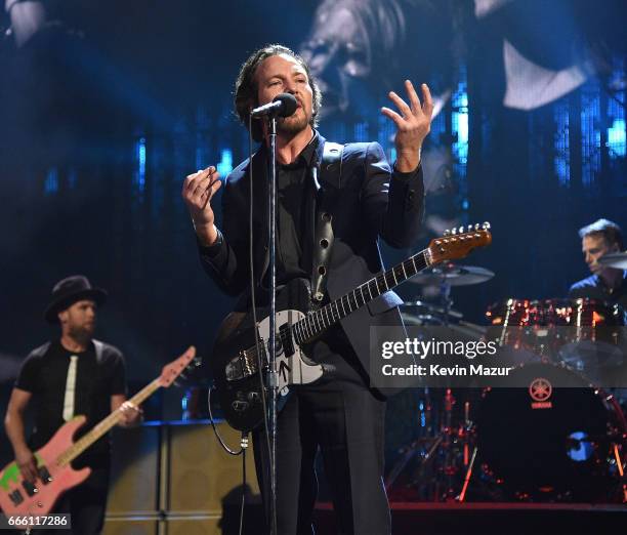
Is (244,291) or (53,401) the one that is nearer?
(244,291)

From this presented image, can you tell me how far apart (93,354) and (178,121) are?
8.11 ft

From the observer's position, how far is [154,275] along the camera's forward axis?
25.4ft

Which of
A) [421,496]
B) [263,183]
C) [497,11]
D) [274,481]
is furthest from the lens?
[497,11]

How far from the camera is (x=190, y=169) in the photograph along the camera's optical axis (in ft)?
25.3

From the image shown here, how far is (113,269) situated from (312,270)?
5244 millimetres

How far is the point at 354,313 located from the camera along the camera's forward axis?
8.78 feet

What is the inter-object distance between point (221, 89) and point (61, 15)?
1.55 m

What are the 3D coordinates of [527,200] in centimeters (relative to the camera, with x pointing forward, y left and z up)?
(725, -178, 56)

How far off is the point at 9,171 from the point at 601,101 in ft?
16.8

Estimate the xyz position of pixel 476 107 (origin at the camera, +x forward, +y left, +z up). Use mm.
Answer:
(7328, -1377, 1351)

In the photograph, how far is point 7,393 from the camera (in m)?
7.35

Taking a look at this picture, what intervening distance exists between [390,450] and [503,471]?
138 centimetres

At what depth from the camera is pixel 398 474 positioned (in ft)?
20.1

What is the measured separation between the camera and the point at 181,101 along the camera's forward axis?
771cm

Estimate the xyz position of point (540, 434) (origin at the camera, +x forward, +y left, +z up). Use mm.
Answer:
(5496, -1434, -1052)

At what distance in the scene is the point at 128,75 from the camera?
25.3ft

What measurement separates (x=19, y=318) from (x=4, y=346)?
0.29 m

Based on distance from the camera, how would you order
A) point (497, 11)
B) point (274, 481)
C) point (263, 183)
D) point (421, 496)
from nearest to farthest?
point (274, 481) < point (263, 183) < point (421, 496) < point (497, 11)

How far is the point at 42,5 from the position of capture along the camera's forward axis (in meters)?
7.68

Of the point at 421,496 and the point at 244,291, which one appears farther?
the point at 421,496

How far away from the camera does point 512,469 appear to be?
5426 mm
